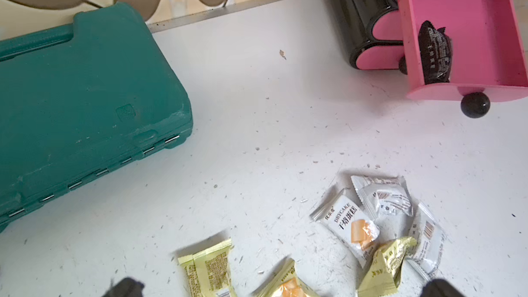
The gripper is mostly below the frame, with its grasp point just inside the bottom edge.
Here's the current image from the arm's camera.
Looking through the wrist camera, the vertical separation between the gripper's forward line and the stowed black packet seen at (434, 42) is 0.7 inches up.
The horizontal offset in the image from the tool tip to the textured teal-green plastic tool case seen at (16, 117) is 10.1 inches left.
Horizontally, the stowed black packet seen at (434, 42) is offset from the gripper to the right.
The approach depth from the fingertips to the textured teal-green plastic tool case is about 7.5 inches.
Only counting the approach direction, the stowed black packet seen at (434, 42) is forward of the fingertip plane by 11.3 inches.
